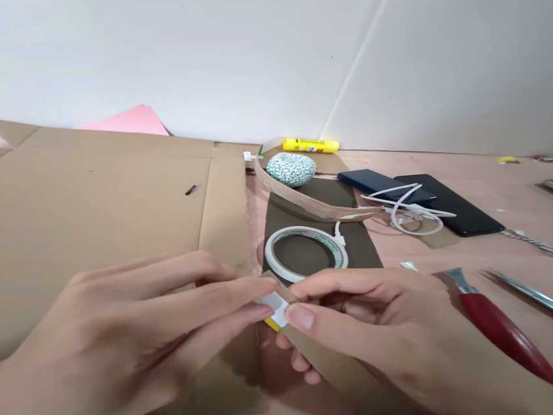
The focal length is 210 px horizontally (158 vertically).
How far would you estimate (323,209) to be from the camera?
288mm

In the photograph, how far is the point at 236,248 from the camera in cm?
22.6

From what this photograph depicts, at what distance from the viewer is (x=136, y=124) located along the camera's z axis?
0.378 metres

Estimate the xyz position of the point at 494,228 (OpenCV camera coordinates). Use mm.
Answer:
(323, 44, 359)

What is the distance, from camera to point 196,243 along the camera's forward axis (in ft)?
0.738

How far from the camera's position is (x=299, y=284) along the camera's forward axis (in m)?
0.135

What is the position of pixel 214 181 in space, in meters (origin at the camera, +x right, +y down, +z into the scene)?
(-0.097, -0.054, 0.318)

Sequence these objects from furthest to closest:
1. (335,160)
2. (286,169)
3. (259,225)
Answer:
(335,160) → (286,169) → (259,225)

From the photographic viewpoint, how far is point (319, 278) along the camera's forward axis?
0.136 metres

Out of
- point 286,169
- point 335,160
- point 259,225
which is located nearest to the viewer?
point 259,225

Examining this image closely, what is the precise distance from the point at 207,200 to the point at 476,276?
0.356 m

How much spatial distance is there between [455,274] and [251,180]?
314mm

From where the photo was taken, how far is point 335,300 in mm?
149

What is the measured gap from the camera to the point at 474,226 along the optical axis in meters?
0.350

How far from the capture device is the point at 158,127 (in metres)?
0.394

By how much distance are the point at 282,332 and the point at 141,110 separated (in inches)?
19.33

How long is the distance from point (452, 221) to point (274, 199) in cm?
26.7

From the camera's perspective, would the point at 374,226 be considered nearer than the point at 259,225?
No

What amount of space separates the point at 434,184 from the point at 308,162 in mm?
251

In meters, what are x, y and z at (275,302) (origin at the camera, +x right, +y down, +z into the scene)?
(-0.001, 0.079, 0.126)

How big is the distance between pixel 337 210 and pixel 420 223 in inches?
5.72

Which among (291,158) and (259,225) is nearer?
(259,225)

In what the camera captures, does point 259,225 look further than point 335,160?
No
